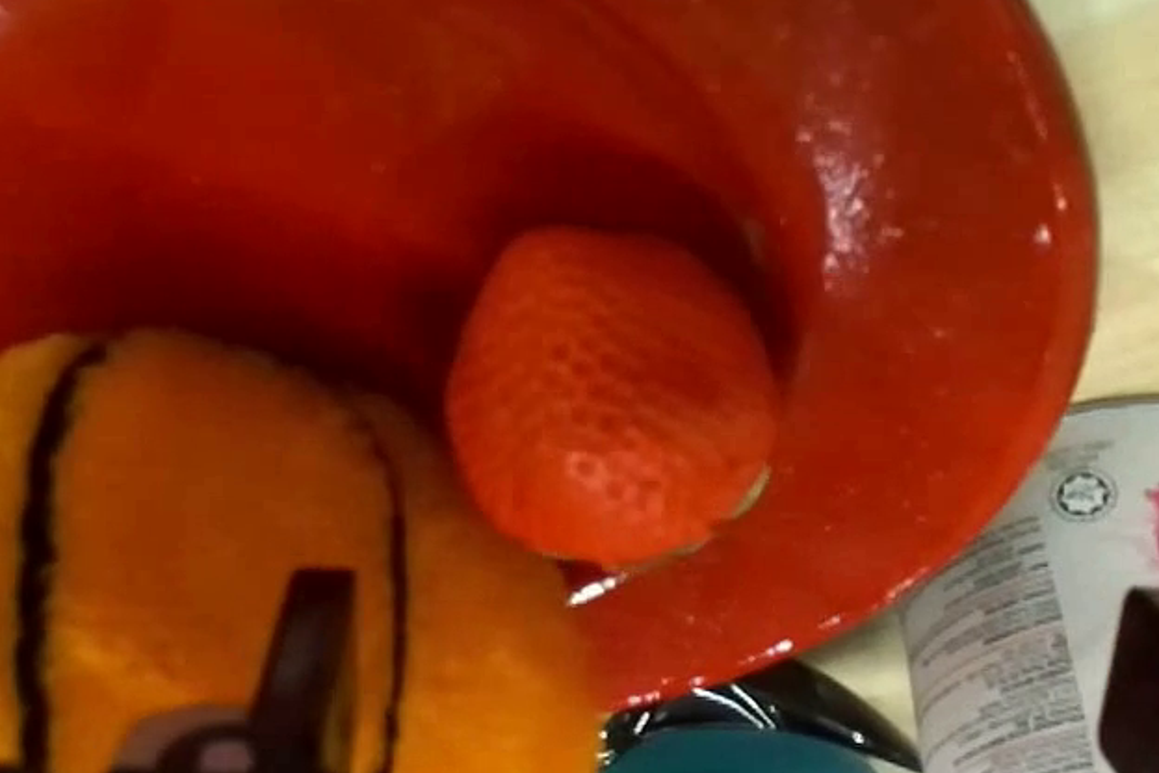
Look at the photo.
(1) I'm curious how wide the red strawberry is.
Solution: It measures about 4.1 centimeters.
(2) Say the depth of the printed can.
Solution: Maybe 20.2 centimeters.
